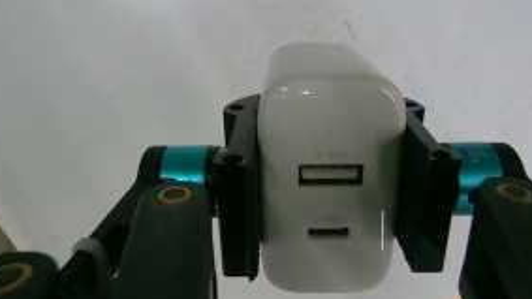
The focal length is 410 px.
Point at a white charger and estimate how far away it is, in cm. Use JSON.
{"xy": [331, 110], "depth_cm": 8.8}
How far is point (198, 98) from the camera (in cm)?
24.7
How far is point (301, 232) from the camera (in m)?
0.10
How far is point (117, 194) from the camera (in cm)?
23.9
